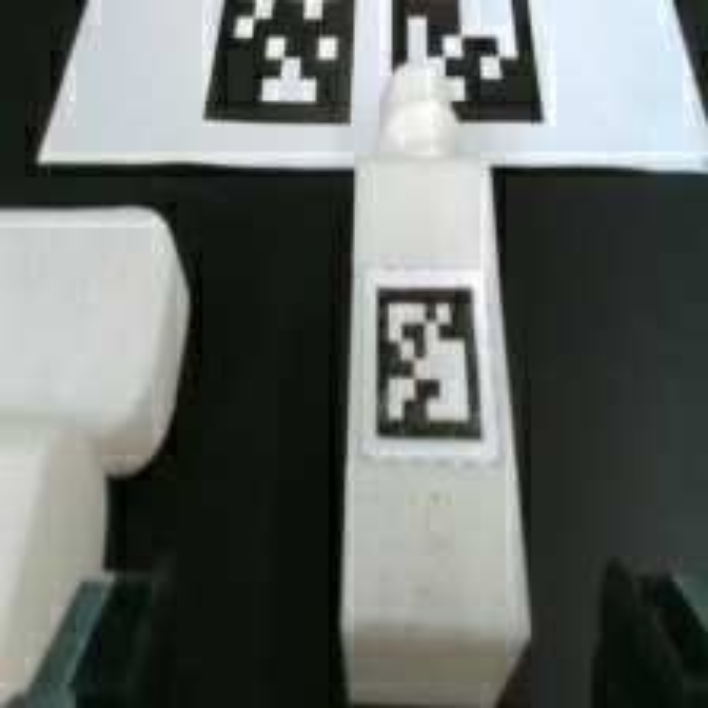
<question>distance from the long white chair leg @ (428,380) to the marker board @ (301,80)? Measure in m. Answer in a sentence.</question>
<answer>Measured in 3D, the distance from the long white chair leg @ (428,380) to the marker board @ (301,80) is 0.096 metres.</answer>
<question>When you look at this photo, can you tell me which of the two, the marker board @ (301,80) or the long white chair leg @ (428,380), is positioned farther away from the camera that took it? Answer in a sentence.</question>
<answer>Between the marker board @ (301,80) and the long white chair leg @ (428,380), the greater distance from the camera belongs to the marker board.</answer>
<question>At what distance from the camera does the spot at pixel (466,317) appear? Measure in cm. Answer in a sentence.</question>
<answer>The depth of the spot at pixel (466,317) is 10.0 centimetres.</answer>
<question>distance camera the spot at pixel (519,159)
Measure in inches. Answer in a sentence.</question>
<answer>The distance from the camera to the spot at pixel (519,159) is 6.0 inches.</answer>
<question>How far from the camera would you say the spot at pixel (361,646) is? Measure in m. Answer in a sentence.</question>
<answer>The spot at pixel (361,646) sits 0.083 metres from the camera.</answer>
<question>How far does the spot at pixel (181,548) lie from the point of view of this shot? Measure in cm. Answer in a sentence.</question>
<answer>From the viewpoint of this photo, the spot at pixel (181,548) is 11.7 centimetres away.</answer>
